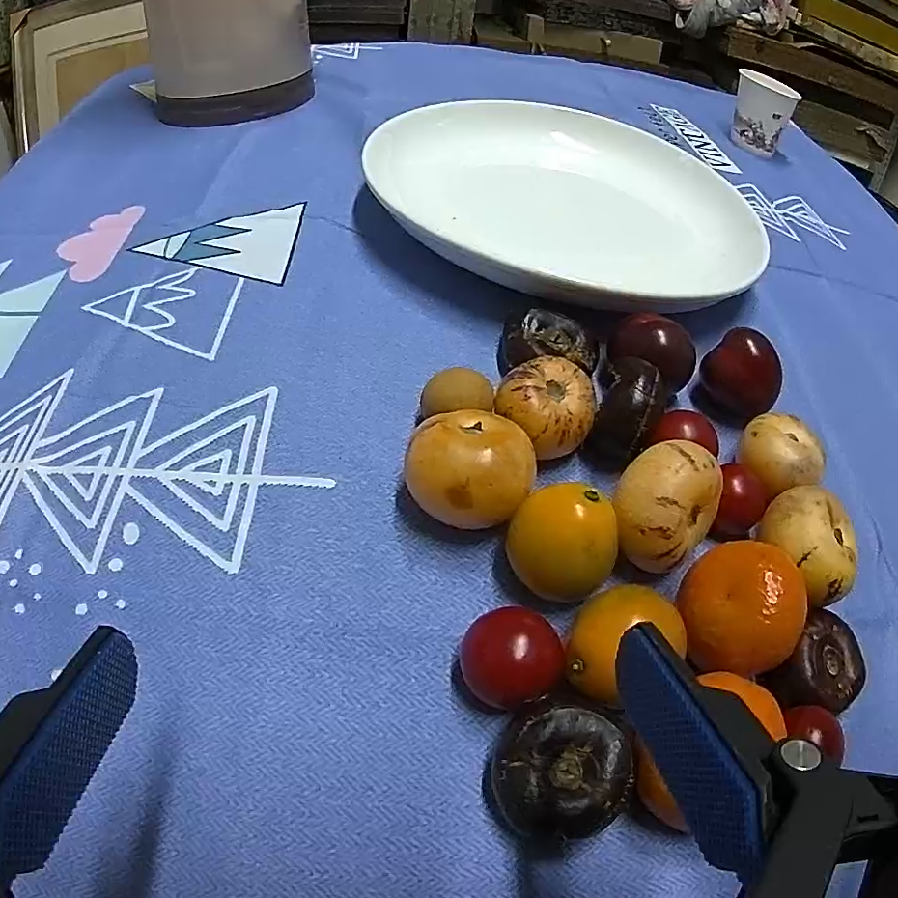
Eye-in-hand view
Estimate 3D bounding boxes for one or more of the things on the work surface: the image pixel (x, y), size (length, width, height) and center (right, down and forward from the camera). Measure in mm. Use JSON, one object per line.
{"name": "red cherry tomato", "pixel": [511, 657], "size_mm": [28, 27, 25], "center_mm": [18, 64, 170]}

